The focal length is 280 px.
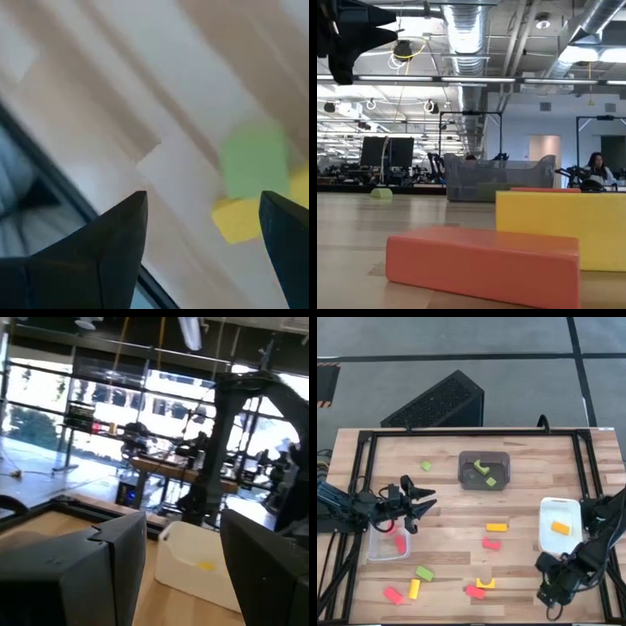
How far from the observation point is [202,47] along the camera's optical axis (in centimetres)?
14.8

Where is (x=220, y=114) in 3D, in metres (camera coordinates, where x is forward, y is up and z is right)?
(0.155, 0.023, 0.037)

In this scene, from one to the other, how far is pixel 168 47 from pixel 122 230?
0.380 feet

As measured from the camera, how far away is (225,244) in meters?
0.179

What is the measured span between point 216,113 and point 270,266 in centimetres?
10.3

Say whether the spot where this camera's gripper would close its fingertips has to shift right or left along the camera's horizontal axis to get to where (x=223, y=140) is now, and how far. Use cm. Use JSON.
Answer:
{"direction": "right", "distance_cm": 2.0}

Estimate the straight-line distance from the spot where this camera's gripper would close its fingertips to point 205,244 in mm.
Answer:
90

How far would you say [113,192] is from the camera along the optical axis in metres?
0.206

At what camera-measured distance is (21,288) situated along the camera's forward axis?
37 mm

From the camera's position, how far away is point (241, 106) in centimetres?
14.8

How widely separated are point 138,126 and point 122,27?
5.9cm

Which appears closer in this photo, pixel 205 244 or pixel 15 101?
pixel 205 244

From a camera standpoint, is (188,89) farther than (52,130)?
No

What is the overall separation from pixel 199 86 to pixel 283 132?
5.2cm

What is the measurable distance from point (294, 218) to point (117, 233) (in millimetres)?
50

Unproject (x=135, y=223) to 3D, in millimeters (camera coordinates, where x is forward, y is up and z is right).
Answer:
(85, -21, -5)

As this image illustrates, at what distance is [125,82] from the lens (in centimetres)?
17.4

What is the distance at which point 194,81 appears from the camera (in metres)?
0.155

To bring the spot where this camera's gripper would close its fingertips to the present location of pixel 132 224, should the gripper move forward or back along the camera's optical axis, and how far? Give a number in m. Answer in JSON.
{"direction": "back", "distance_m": 0.025}

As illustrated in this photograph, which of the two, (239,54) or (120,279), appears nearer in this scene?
(120,279)

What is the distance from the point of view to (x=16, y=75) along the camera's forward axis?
0.690 ft

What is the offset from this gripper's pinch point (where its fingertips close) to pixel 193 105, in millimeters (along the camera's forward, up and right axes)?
(52, 47, 3)

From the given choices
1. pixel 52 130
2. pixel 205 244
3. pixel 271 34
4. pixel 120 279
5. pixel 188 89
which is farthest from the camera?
pixel 52 130

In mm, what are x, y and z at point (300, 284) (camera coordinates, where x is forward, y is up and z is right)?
(73, -36, 41)

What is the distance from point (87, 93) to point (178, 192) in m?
0.089

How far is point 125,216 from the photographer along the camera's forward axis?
0.269 ft

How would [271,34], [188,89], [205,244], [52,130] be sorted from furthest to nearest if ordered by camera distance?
[52,130] → [205,244] → [188,89] → [271,34]
